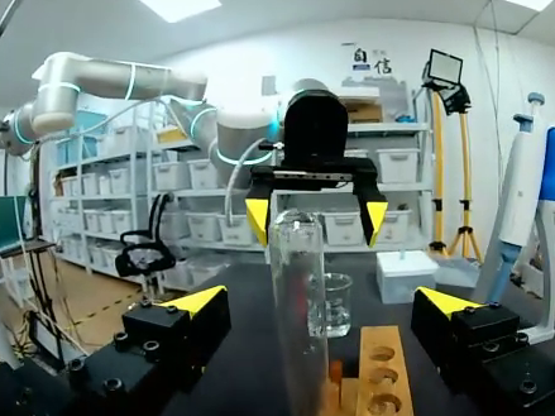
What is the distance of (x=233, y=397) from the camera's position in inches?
9.20

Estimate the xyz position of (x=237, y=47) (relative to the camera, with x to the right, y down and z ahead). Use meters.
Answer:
(-0.494, -1.683, 2.457)

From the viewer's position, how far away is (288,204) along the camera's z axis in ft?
7.18

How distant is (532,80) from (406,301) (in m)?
3.03

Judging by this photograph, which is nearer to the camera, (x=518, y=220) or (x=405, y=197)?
(x=518, y=220)

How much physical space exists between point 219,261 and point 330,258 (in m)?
0.94

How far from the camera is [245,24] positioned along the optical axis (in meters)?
2.27

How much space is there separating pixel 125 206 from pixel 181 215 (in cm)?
109.7

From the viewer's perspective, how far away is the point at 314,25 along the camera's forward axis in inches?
86.79

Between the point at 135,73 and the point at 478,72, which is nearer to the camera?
the point at 135,73

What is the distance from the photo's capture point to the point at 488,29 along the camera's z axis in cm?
164.5

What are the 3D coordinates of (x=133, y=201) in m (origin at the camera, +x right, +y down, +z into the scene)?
(-1.393, -0.046, 2.296)

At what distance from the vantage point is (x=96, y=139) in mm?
2598

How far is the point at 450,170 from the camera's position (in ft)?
6.27

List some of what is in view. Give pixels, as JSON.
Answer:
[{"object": "tube", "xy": [298, 333]}]

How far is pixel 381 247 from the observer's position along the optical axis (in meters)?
1.75

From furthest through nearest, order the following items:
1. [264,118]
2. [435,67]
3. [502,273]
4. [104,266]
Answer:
[104,266], [435,67], [264,118], [502,273]

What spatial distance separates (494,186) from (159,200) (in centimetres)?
287.0
